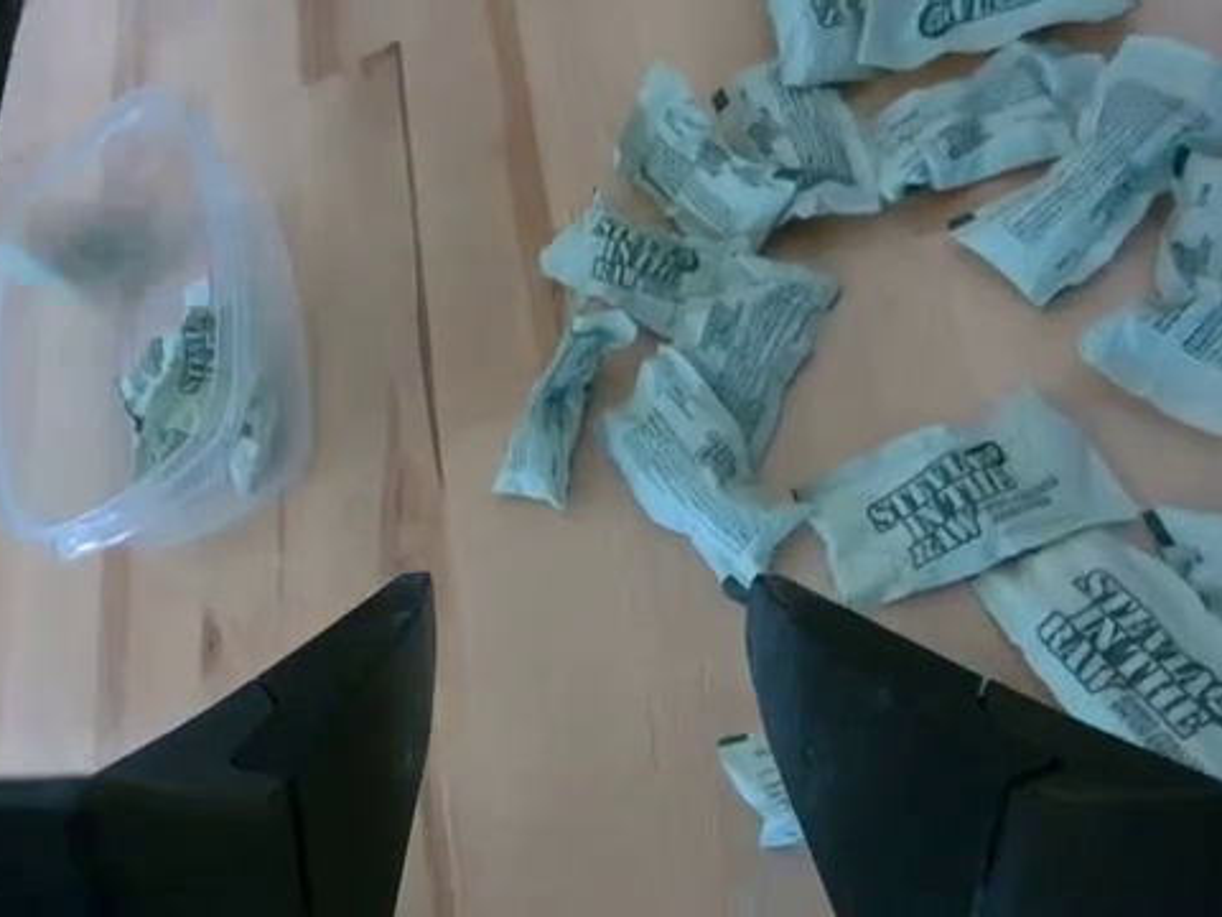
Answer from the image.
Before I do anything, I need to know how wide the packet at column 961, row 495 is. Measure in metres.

0.031 metres

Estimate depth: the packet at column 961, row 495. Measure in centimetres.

16.7 centimetres

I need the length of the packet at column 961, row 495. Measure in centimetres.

5.4 centimetres

